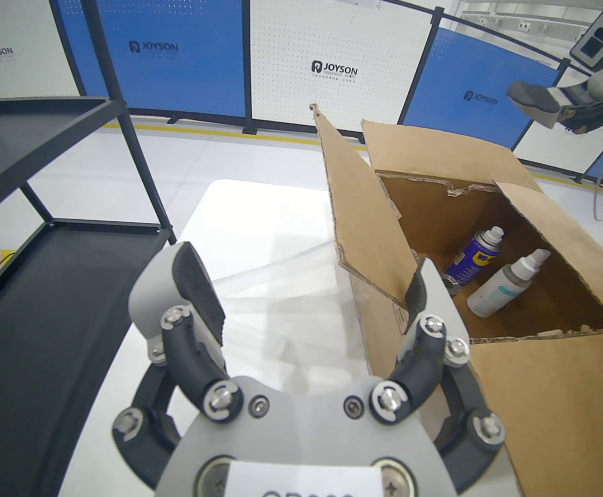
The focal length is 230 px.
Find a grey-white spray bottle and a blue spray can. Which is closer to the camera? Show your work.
Grey-white spray bottle: at (506, 282), depth: about 29.2 cm
Blue spray can: at (473, 257), depth: about 34.2 cm
Compare the depths: 29.2 < 34.2
Answer: grey-white spray bottle
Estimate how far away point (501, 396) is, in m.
0.122
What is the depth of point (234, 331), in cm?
29.4
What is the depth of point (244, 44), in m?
1.790
